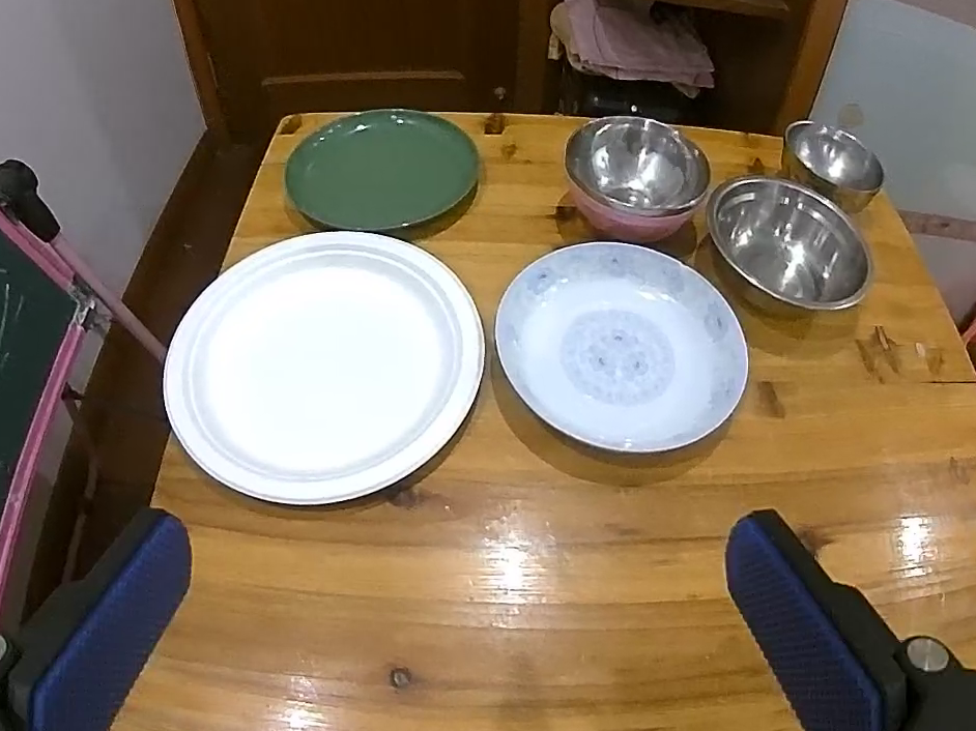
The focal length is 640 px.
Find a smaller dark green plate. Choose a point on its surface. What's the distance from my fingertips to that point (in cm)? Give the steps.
Where the fingertips would meet: pixel (451, 501), depth ~ 13.1 cm
Smaller dark green plate: pixel (379, 167), depth ~ 57.6 cm
Forward = object depth - fingertip depth = 57.6 - 13.1 = 44.5 cm
Right of the fingertips ~ -6.7 cm
Down from the fingertips ~ -19.1 cm
Total distance = sqrt(forward**2 + right**2 + down**2) = sqrt(44.5**2 + (-6.7)**2 + (-19.1)**2) = 48.9 cm
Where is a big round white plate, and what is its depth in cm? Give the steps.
Location: (327, 363)
Edges: (165, 407), (482, 328)
Apparent size = sqrt((482 - 165)**2 + (407 - 328)**2) = 327 px
Physical size ~ 22.9 cm
Depth = focal length * physical size / apparent size = 640 * 22.9 / 327 = 44.8 cm
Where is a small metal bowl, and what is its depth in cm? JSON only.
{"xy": [828, 163], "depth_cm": 54.3}
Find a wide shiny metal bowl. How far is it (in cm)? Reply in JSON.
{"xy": [794, 252], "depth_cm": 50.0}
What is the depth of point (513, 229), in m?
0.533
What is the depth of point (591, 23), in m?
1.135
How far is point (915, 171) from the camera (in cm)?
92.9
